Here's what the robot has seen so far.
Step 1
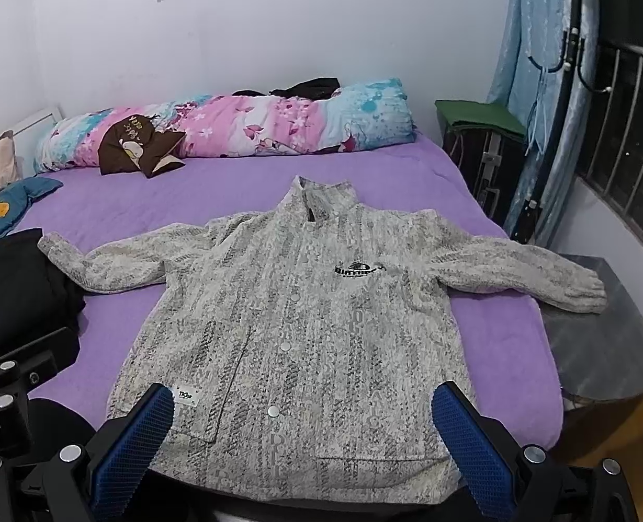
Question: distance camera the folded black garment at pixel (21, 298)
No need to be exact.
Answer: Around 427 mm.

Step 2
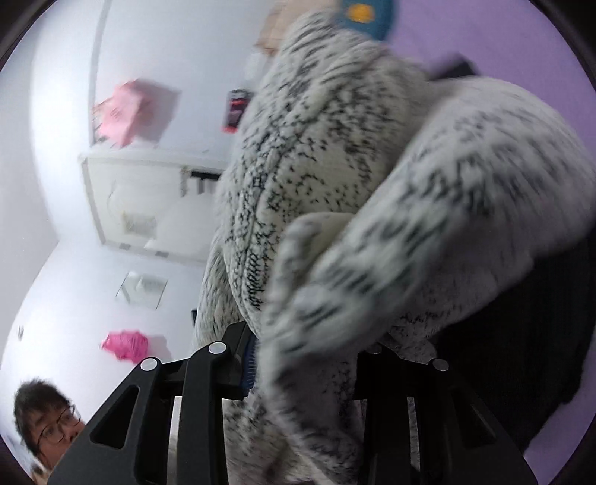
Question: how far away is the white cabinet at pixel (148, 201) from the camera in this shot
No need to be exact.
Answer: Around 1670 mm.

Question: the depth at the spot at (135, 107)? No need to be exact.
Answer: Around 1117 mm.

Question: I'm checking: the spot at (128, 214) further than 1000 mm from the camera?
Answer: Yes.

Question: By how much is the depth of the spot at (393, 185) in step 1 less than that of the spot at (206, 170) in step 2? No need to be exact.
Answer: 638 mm.

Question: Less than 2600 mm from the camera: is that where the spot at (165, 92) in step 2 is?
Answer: Yes.

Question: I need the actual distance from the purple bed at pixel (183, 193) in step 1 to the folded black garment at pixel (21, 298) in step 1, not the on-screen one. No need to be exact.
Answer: Around 612 mm.

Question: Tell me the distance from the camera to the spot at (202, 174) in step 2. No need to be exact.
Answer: Around 1493 mm.

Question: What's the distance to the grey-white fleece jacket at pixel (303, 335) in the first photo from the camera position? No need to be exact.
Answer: Around 502 mm.

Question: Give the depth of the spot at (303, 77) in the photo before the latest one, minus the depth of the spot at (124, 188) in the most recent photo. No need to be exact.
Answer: -227 mm.

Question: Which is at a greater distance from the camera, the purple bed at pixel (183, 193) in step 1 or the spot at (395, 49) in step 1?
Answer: The spot at (395, 49) in step 1.

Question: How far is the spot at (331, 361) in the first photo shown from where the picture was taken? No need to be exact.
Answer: Around 464 mm.

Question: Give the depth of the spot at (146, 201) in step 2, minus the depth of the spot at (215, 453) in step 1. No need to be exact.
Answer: 1290 mm.

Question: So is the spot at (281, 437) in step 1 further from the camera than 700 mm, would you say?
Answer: No.

